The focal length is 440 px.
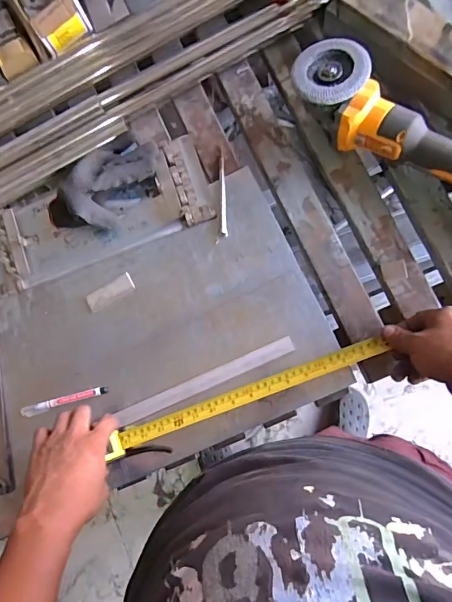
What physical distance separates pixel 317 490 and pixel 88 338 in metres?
0.407

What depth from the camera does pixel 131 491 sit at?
142.5 centimetres

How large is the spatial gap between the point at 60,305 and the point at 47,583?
1.232 ft

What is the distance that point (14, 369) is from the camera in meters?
0.636

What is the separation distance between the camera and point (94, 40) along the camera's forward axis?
71.6cm

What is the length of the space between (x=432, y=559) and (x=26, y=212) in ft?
2.190

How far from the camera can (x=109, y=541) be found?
54.97 inches

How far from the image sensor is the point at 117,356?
0.629m

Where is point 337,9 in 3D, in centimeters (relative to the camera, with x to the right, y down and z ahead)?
(14.5, -38.2, 62.7)

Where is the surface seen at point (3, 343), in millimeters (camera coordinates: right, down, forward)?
(-342, 66, 643)

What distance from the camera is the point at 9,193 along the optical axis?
2.200ft

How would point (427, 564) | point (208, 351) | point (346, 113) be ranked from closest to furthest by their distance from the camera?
1. point (427, 564)
2. point (346, 113)
3. point (208, 351)

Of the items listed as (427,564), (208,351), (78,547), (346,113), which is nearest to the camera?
(427,564)

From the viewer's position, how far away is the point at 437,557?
0.954 feet

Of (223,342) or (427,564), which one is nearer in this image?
(427,564)

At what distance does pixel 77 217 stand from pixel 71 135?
0.160 m

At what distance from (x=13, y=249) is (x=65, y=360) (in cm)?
19.3

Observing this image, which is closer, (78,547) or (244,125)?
(244,125)

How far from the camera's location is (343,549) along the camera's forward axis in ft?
0.953

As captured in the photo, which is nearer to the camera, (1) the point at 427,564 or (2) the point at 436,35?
(1) the point at 427,564

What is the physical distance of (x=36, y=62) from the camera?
28.02 inches

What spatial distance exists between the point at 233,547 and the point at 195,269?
413 millimetres

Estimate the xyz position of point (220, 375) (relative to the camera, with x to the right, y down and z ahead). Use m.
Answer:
(-0.008, 0.109, 0.626)
